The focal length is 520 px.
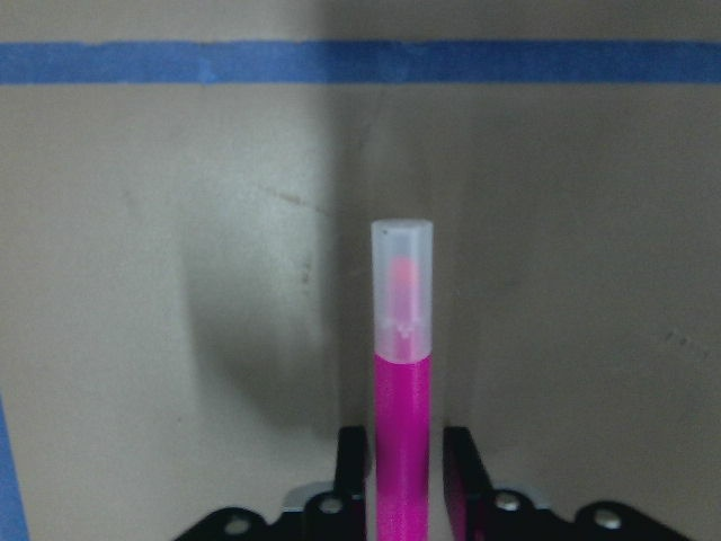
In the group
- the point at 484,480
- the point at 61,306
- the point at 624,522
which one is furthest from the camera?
the point at 61,306

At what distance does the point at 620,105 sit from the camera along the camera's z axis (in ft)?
0.436

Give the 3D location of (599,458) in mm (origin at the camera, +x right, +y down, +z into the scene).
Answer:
(72, 57, 159)

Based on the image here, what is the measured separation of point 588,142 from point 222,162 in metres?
0.095

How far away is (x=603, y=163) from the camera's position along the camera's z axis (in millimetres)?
137

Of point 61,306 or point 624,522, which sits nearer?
point 624,522

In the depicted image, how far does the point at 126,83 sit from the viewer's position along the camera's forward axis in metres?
0.131

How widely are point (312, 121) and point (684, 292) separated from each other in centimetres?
11.2

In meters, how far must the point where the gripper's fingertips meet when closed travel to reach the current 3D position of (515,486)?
0.036

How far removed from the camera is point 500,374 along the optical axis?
15.2 cm

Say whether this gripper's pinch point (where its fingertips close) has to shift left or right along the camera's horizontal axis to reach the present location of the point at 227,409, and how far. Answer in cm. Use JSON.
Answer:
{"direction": "left", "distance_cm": 5.3}

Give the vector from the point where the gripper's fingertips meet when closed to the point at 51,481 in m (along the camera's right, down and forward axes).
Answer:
(-0.109, 0.007, 0.000)

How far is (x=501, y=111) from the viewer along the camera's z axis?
133mm

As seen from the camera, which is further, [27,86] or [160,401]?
[160,401]

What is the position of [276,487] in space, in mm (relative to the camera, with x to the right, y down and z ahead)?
(-27, 66, 162)

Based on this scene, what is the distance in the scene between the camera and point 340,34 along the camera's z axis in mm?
128

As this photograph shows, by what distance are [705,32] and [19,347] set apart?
0.660 feet

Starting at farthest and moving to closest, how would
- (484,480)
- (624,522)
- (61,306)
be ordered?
(61,306), (484,480), (624,522)

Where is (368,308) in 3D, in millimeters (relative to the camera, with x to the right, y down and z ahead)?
(2, 10, 147)

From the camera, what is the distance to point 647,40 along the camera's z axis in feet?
0.423

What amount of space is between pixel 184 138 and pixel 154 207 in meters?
0.020

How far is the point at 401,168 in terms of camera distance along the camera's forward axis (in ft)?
0.448

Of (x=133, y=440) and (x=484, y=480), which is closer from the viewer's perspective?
(x=484, y=480)

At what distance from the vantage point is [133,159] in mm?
136

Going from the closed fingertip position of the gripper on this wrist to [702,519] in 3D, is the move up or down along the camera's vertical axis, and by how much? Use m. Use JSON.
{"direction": "down", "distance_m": 0.021}

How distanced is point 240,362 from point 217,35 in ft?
0.286

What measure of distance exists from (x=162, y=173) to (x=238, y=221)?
0.075 ft
